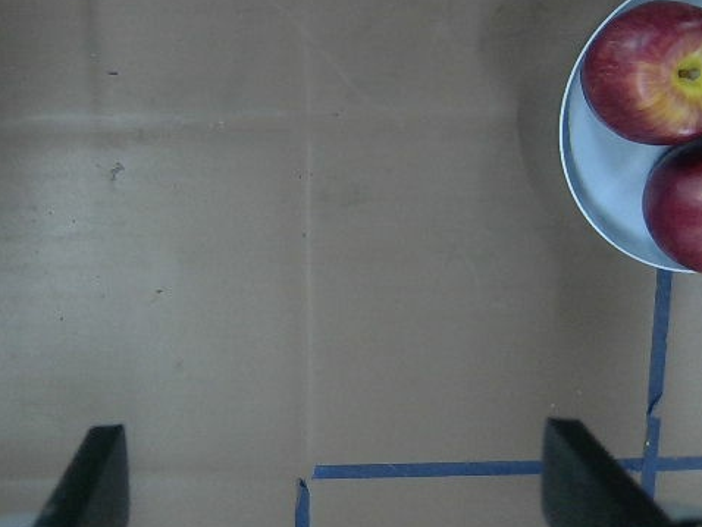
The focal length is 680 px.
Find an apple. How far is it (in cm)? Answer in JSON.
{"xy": [664, 71], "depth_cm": 35.3}
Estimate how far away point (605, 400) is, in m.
0.46
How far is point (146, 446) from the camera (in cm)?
46.0
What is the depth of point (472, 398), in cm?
45.6
